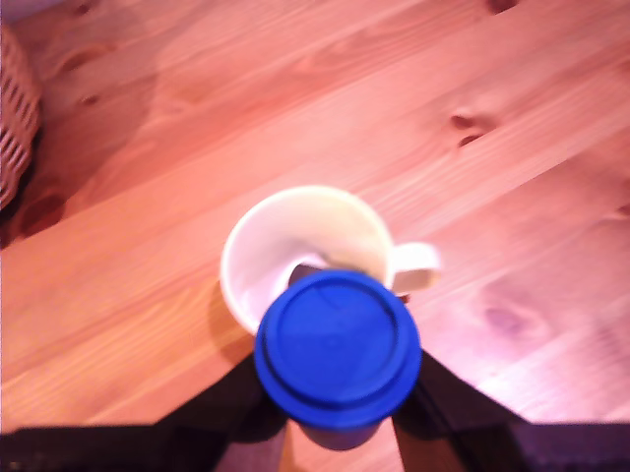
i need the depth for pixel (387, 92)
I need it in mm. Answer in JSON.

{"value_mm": 349}

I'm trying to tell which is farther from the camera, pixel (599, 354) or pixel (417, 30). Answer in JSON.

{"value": "pixel (417, 30)"}

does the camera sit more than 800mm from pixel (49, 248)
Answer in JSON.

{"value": false}

